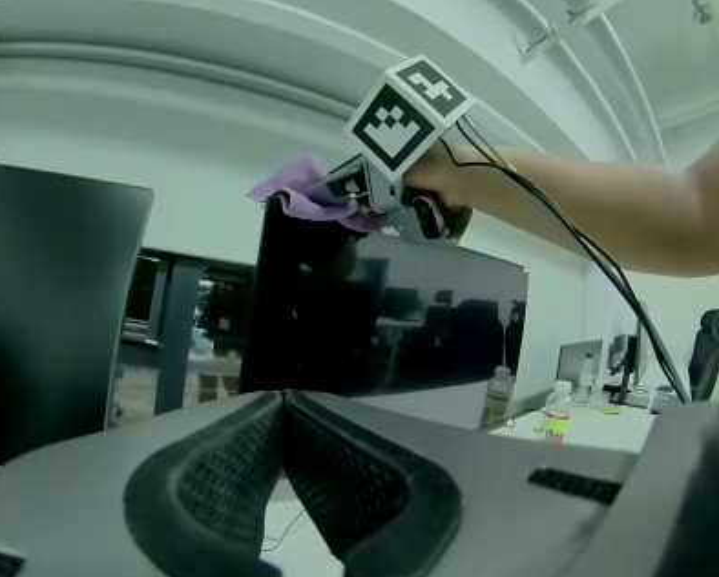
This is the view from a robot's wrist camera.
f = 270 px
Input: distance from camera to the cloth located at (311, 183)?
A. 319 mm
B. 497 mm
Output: A
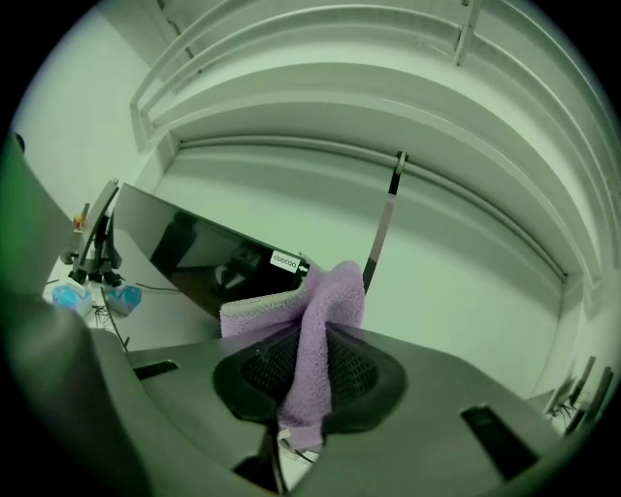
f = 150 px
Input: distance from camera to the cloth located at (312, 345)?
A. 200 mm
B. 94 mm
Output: B
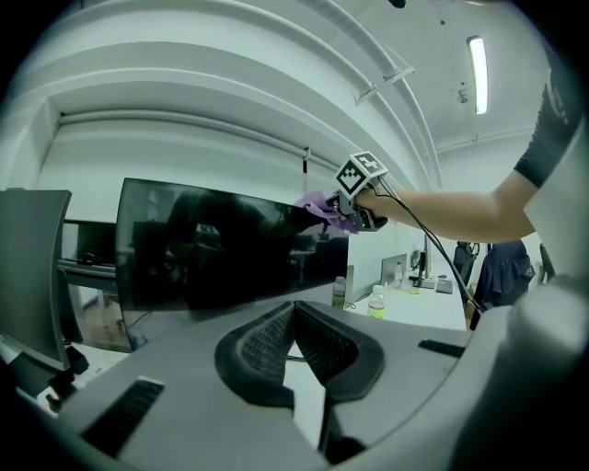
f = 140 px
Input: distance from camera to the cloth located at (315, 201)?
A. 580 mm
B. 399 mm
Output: B
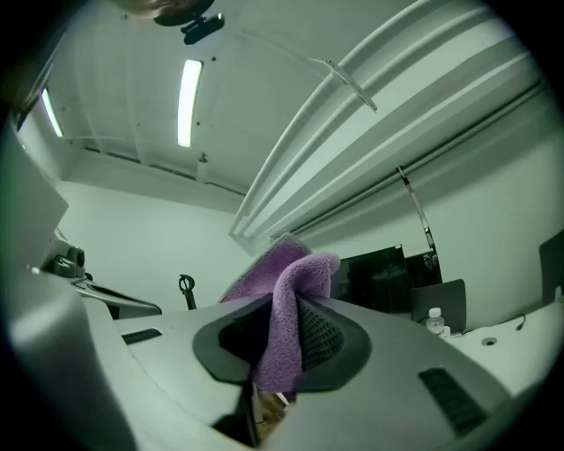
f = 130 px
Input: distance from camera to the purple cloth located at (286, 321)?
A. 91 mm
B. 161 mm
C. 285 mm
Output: A
